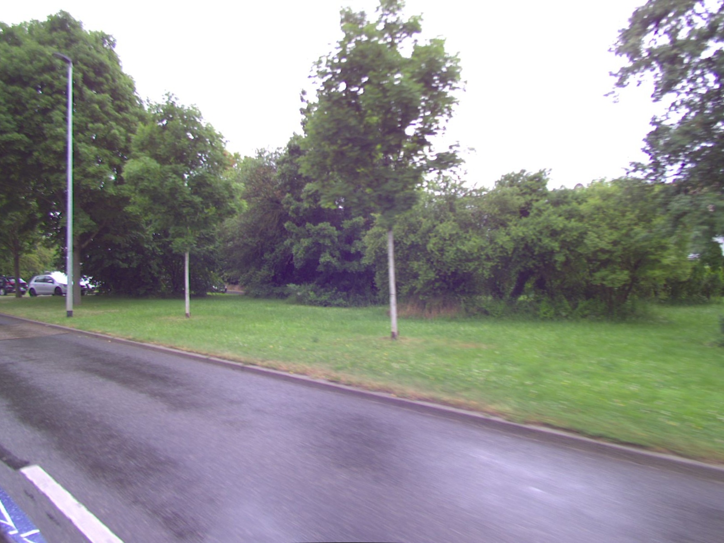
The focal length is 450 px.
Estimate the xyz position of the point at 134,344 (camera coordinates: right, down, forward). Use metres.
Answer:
(-4.91, 1.52, 9.61)

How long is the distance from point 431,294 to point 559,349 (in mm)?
10228

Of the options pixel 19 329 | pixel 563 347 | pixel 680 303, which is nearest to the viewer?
pixel 563 347

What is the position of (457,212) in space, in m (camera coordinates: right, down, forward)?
(3.37, -2.01, 16.04)

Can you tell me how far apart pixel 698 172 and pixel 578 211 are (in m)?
6.54

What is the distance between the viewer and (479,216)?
16268mm

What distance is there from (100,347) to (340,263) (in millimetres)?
14624

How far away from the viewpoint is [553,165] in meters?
17.5

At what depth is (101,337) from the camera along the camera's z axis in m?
10.7

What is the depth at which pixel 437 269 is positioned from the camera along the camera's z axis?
1708cm

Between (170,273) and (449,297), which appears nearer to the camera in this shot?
(449,297)

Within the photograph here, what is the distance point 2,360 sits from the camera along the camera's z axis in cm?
825

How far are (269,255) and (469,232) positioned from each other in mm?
17507

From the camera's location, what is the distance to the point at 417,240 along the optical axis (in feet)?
54.9

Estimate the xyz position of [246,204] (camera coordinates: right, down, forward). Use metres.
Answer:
(-3.68, -2.05, 14.21)

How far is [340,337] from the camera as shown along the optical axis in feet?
32.0

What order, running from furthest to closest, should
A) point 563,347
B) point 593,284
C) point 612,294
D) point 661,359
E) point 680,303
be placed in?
point 680,303
point 593,284
point 612,294
point 563,347
point 661,359

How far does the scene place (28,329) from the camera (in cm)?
1331

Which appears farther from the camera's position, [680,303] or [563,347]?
[680,303]

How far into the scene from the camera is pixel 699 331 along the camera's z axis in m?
12.2

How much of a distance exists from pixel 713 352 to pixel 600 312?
8.47 meters

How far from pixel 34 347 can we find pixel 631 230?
16825 millimetres

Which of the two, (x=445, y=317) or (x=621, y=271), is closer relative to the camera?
(x=621, y=271)
